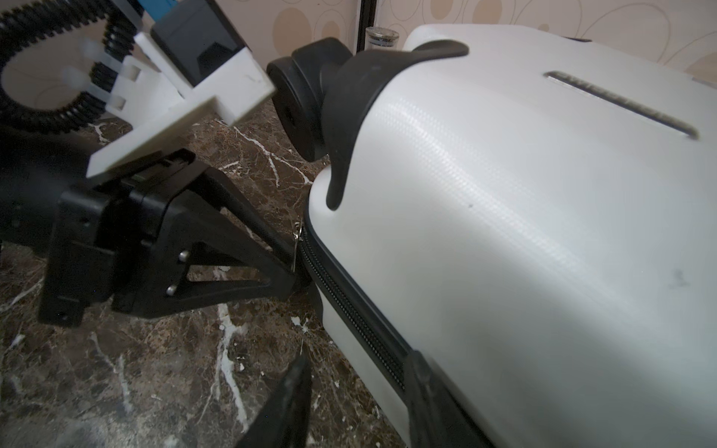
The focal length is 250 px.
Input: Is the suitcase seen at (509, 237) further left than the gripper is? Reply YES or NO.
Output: NO
